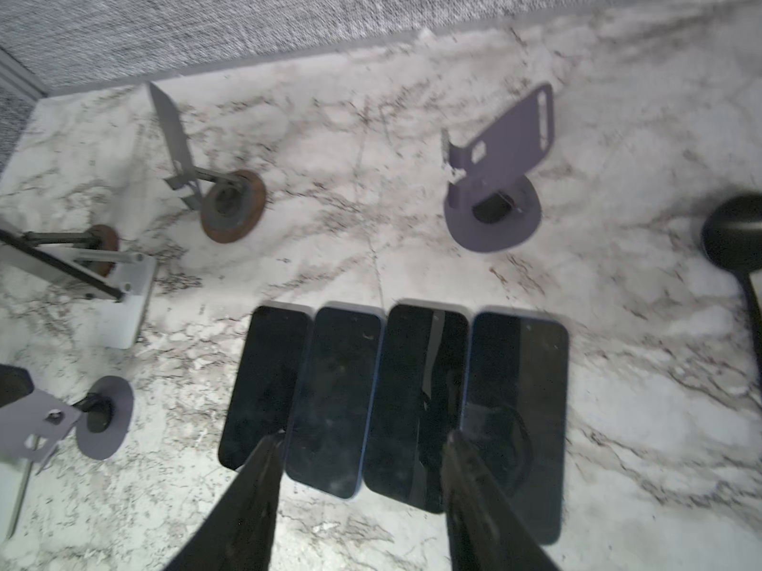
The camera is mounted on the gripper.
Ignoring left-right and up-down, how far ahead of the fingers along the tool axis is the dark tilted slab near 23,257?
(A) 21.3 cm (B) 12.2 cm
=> A
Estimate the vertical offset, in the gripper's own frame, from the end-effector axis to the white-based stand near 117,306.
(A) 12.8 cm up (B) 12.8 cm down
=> B
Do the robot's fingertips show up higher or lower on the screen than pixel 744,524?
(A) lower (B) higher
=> B
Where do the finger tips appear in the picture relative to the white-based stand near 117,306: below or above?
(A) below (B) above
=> A
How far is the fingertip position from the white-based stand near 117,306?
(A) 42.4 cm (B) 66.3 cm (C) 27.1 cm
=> A
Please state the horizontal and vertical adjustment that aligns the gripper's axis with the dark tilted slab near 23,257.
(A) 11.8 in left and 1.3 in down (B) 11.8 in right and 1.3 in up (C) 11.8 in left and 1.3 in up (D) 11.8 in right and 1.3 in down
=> A
